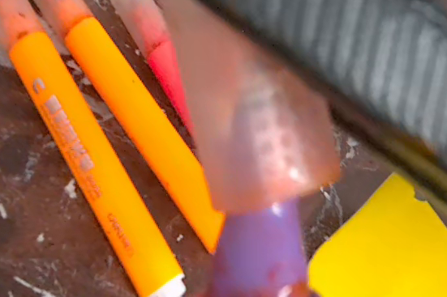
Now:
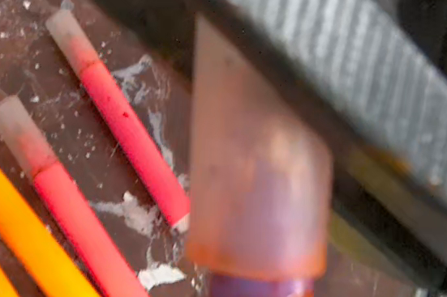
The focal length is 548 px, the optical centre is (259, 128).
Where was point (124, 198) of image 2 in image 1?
hidden
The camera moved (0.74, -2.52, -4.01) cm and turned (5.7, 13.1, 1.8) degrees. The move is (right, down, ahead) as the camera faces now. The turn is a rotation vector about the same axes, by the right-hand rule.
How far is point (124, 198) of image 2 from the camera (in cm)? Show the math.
Same point in image 1: hidden, so can't triangulate
Estimated depth ≈ 28.2 cm
